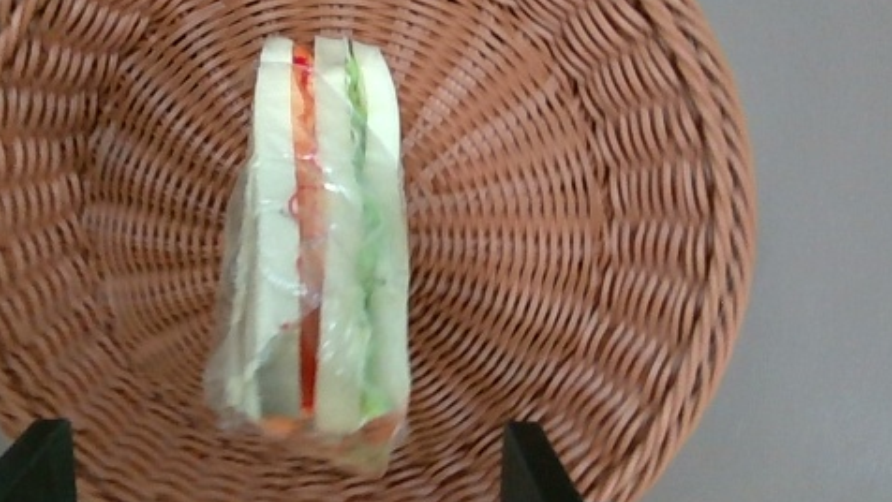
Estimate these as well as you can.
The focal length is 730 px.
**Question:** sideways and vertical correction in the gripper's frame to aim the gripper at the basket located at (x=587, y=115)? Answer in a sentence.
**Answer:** It's 10.8 centimeters right and 6.4 centimeters up in the gripper's frame.

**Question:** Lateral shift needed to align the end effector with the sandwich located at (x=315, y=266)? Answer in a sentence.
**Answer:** Measured left/right from the fingertips, the sandwich located at (x=315, y=266) sits 0.3 centimeters right.

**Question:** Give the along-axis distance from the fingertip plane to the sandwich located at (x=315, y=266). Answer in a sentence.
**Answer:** Looking down the gripper's axis, the fingertips are behind the sandwich located at (x=315, y=266) by 4.7 centimeters.

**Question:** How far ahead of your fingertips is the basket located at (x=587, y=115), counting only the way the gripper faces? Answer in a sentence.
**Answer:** Along the tool axis, the basket located at (x=587, y=115) sits beyond the tool tip by 13.7 centimeters.

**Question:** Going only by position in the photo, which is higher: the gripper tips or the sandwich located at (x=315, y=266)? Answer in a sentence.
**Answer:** In the photo, the sandwich located at (x=315, y=266) appears higher than the gripper tips.

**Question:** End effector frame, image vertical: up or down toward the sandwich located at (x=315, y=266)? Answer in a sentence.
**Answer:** To point straight at the sandwich located at (x=315, y=266), the robot's hand shifts in its camera picture up.

